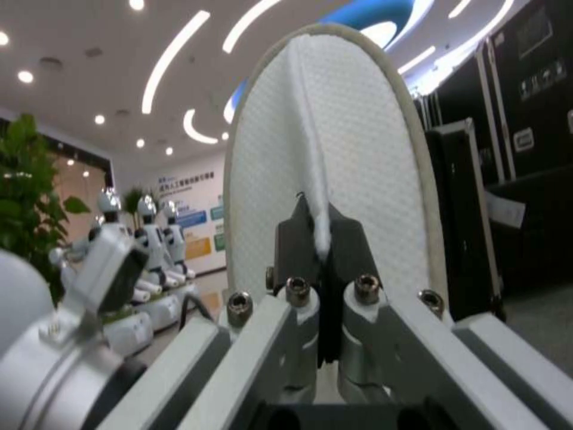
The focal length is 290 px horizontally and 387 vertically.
Q: The spot at pixel (480, 254) or the spot at pixel (520, 129): which one is nearer the camera?
A: spot at pixel (480, 254)
Q: What is the distance between the camera and the spot at pixel (470, 201)? (in feet) Number only.
A: 4.3
Q: How far does the camera sit from the spot at pixel (542, 68)? (in feet) Number only.
A: 6.2
